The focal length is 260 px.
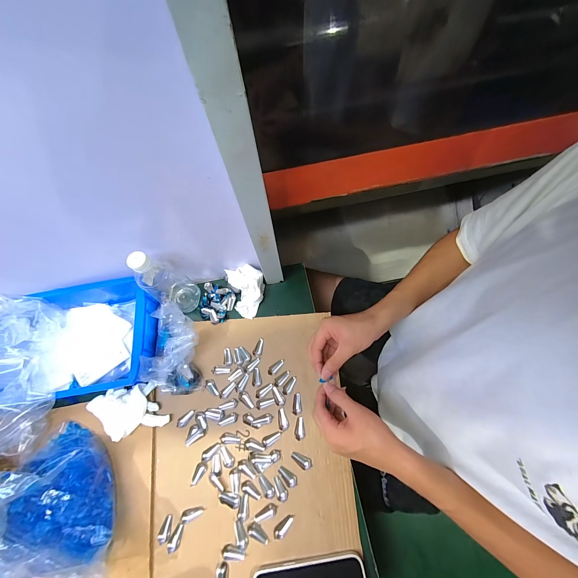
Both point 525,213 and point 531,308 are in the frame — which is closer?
point 531,308

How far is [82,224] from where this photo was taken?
390 mm

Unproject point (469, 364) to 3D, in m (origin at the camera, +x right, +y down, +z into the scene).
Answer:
(0.201, 0.085, 0.287)

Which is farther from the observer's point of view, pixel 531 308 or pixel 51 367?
pixel 51 367

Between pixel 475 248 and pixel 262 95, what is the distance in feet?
2.371

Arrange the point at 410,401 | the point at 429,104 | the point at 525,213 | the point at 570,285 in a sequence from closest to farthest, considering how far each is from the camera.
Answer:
the point at 570,285 < the point at 525,213 < the point at 410,401 < the point at 429,104

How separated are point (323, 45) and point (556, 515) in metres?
0.687

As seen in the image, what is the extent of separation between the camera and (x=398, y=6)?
40.7cm

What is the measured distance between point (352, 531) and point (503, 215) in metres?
0.513

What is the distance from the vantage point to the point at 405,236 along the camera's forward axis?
984 millimetres

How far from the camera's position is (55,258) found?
0.445m

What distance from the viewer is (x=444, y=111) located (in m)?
0.501

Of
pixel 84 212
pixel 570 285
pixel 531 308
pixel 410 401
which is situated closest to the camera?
pixel 570 285

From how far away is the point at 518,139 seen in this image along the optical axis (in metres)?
0.427

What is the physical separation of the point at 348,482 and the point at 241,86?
0.560 meters

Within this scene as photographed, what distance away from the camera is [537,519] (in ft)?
0.799

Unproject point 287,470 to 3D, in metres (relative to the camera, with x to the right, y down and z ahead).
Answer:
(-0.003, 0.309, 0.438)

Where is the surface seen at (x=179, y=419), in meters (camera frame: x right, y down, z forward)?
(-0.204, 0.242, 0.480)

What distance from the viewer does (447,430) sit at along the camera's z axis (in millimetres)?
349

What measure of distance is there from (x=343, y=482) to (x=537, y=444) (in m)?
0.313

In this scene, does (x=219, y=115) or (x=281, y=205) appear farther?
(x=281, y=205)

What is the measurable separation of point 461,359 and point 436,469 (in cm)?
14.4

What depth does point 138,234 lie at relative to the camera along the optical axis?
428 millimetres
